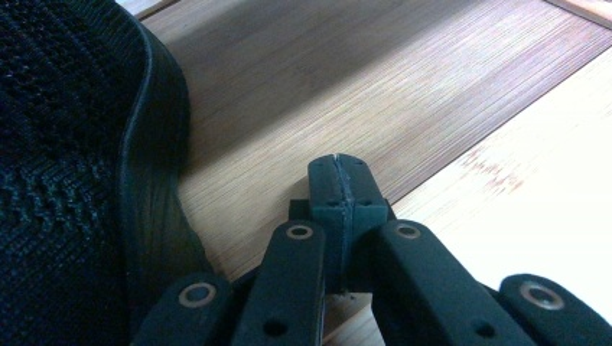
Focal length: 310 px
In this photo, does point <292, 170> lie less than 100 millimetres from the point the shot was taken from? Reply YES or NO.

NO.

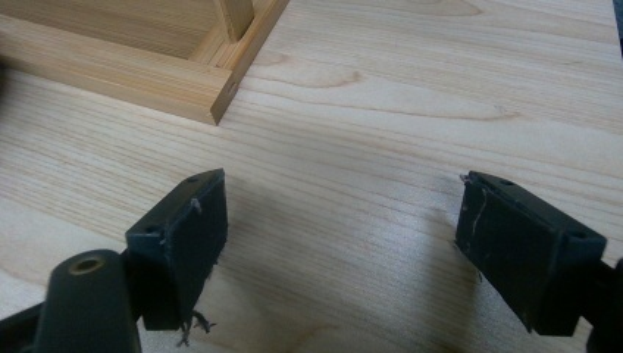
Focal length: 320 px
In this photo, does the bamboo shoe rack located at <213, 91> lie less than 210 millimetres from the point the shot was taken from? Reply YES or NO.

YES.

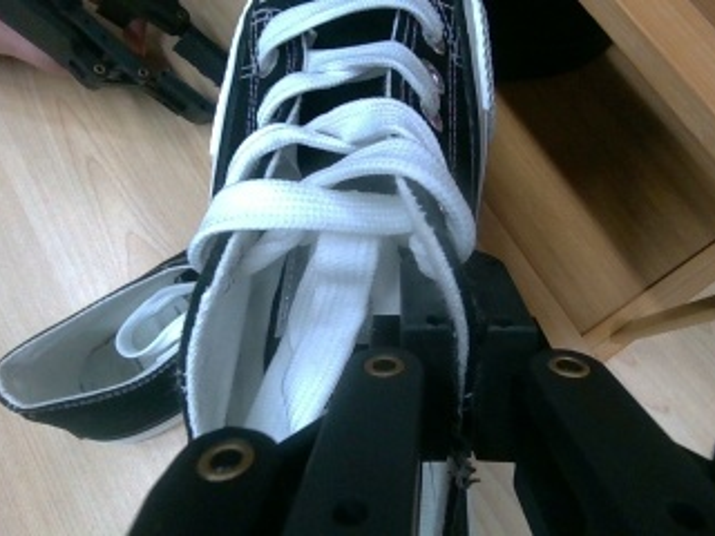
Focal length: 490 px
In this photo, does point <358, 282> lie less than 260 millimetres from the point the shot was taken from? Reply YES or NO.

YES.

